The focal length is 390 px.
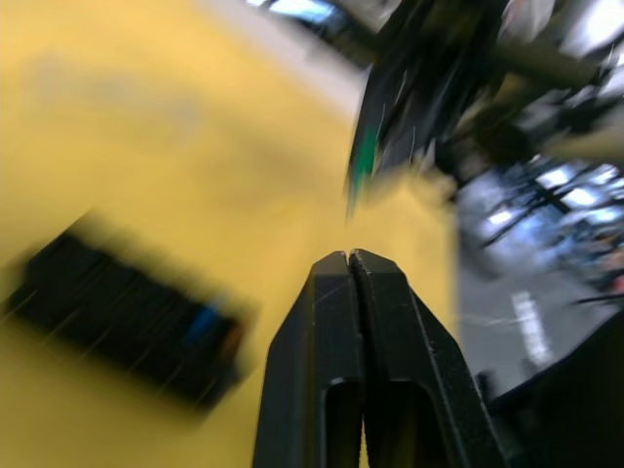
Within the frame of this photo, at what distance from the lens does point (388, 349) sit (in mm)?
61

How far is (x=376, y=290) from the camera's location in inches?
2.80

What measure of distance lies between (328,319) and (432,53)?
0.125 meters

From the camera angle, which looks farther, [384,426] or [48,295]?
[48,295]

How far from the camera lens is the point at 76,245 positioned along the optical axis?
161 millimetres

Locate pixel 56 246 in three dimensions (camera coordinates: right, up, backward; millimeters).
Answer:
(-108, -5, -159)

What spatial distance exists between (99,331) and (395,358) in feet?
0.427

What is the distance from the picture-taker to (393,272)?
0.076 meters

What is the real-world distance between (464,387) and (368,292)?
22mm

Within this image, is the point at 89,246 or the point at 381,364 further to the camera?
the point at 89,246

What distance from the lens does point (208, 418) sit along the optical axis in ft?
0.556

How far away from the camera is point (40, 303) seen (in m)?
0.143

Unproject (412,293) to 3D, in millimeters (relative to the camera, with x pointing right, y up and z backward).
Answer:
(19, -11, -71)

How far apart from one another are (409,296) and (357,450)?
0.027 metres

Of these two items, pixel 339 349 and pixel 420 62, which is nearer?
pixel 339 349

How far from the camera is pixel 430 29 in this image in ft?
0.475

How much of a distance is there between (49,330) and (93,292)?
21 millimetres

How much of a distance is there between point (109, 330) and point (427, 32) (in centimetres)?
16.7

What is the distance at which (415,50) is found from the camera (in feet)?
0.470

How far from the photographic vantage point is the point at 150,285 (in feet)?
0.551

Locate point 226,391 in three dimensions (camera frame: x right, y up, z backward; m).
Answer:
(-0.038, -0.069, -0.166)
